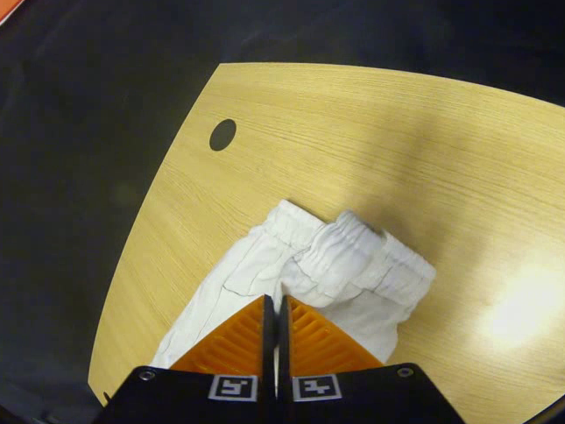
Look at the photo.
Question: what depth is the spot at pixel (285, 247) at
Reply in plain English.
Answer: Close to 27.2 centimeters.

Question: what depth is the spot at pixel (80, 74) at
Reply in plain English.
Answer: Close to 27.5 centimeters.

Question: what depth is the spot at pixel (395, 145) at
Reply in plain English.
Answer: Close to 24.5 centimeters.

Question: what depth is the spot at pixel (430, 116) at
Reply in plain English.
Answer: Close to 22.8 centimeters.

